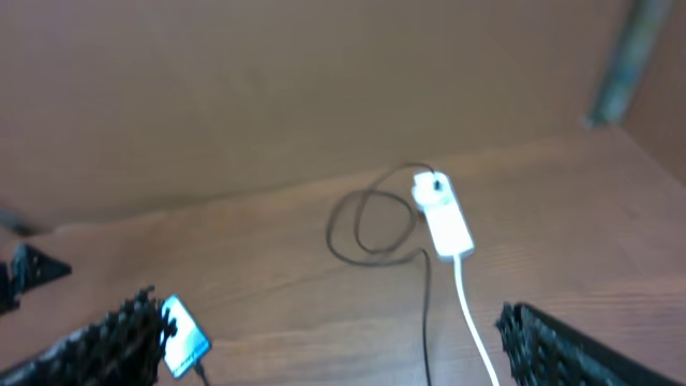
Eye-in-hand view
What's the front-to-back distance from pixel column 85, row 346 to pixel column 556, row 167, relative to the camera? No need to be exact. Answer in a sentence.
Answer: The difference in camera distance, pixel column 556, row 167 minus pixel column 85, row 346, is 66 cm.
Tell me the distance from the camera to pixel column 450, row 57. No need to be exact. Answer in a sentence.
Answer: As far as I can tell, pixel column 450, row 57 is 67 cm from the camera.
From where this photo was taken, how far away is pixel column 593, row 165? No need to be exact. Answer in a sentence.
Answer: From the lens, pixel column 593, row 165 is about 70 cm away.
If I drew a straight line from pixel column 593, row 165 to pixel column 396, row 238, how long would it be? No need to be exact. Answer in a sentence.
Answer: The distance separating pixel column 593, row 165 and pixel column 396, row 238 is roughly 43 cm.
Estimate how far from the lens pixel column 133, row 73 is. No need to be exact. Answer in a sentence.
Answer: Relative to the camera, pixel column 133, row 73 sits at a depth of 66 cm.
Give me the range from the camera to pixel column 457, row 137. No need to be exact. Answer in a sentence.
Answer: As far as I can tell, pixel column 457, row 137 is 80 cm from the camera.
